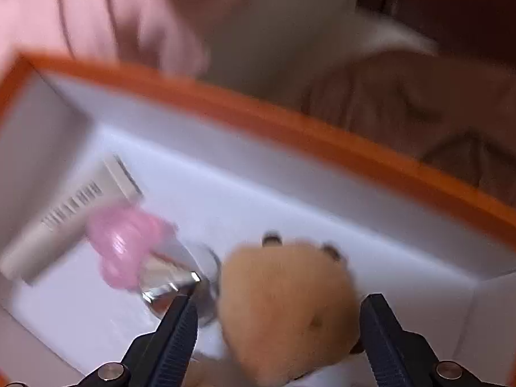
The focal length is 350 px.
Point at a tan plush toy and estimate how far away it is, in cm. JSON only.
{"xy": [288, 308], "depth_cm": 11.7}
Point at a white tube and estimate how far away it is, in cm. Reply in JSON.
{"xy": [50, 233], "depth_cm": 14.3}
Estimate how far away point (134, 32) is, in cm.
30.3
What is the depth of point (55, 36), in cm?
26.5
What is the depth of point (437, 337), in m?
0.137
